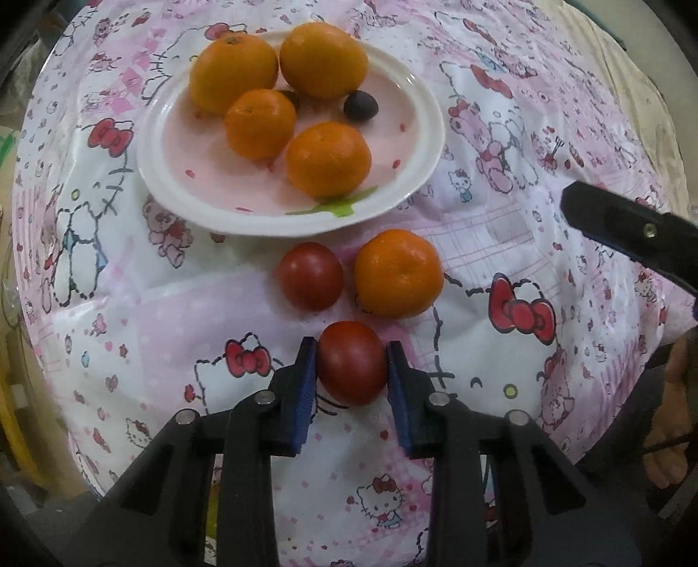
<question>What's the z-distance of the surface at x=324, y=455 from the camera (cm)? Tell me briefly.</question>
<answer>Looks like 11.4 cm.</answer>
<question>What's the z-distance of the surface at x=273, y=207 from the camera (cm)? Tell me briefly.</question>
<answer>Looks like 13.3 cm.</answer>
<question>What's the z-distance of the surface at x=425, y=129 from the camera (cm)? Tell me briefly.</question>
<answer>Looks like 15.0 cm.</answer>
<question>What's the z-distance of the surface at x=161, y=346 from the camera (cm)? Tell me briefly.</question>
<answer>Looks like 11.0 cm.</answer>
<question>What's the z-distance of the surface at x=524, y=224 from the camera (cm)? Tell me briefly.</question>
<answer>Looks like 16.4 cm.</answer>
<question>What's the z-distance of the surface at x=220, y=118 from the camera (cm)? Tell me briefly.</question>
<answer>Looks like 14.5 cm.</answer>
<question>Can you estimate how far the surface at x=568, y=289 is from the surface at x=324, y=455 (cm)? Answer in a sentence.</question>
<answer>That's roughly 19.7 cm.</answer>
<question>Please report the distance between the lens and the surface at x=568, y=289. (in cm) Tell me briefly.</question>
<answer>Roughly 15.2 cm from the viewpoint.</answer>
